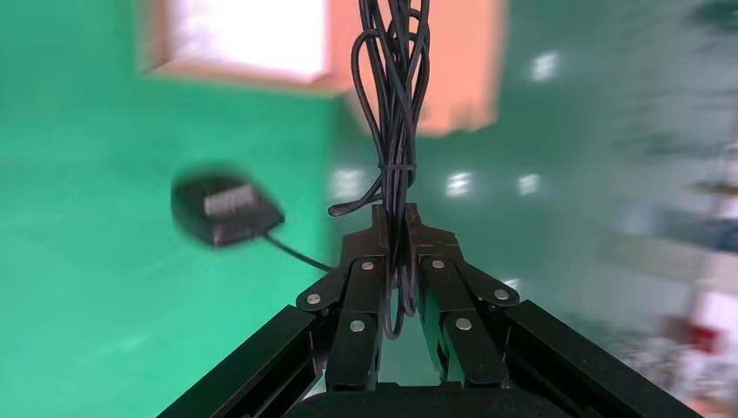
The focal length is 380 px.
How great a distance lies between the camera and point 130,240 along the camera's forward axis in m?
0.329

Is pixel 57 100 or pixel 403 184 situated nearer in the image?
pixel 403 184

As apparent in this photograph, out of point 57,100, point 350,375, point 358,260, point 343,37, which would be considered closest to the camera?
point 350,375

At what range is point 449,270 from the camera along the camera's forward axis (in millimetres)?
111

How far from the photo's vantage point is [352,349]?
8.2cm

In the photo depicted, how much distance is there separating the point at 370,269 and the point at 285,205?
312 millimetres

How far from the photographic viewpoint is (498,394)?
67 millimetres

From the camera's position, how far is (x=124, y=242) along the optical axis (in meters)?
0.327

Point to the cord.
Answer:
(399, 131)

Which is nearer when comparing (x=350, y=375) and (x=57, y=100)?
(x=350, y=375)

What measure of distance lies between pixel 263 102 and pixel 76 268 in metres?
0.214

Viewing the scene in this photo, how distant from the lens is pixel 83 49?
0.282 metres

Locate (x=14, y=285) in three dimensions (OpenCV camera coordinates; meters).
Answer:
(-0.273, 0.055, 0.287)

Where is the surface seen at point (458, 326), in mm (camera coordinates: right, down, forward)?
(20, 26, 88)

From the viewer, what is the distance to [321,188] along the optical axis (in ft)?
1.416

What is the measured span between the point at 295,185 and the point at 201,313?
0.160 m

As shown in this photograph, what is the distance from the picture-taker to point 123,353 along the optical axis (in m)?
0.342

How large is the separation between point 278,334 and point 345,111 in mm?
368
